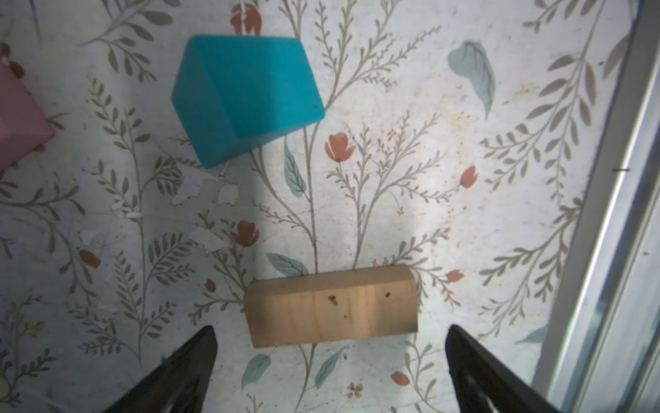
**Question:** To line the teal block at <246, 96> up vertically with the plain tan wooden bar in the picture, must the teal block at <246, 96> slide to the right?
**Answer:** yes

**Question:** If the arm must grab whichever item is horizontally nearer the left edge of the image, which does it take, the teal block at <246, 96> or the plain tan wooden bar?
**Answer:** the teal block

